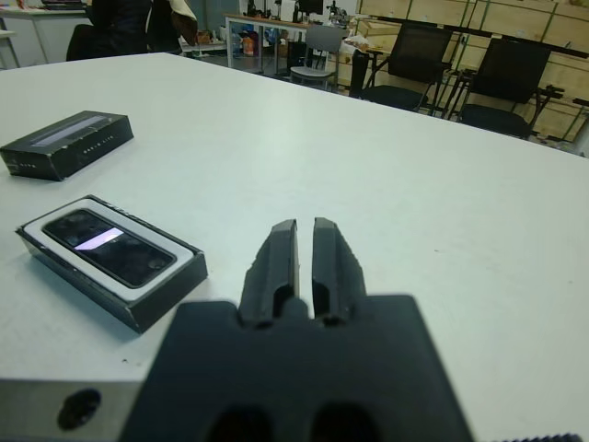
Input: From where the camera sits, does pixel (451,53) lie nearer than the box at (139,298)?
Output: no
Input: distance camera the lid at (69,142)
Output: 245mm
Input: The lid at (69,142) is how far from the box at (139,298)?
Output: 209mm
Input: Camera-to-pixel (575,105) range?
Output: 1998mm
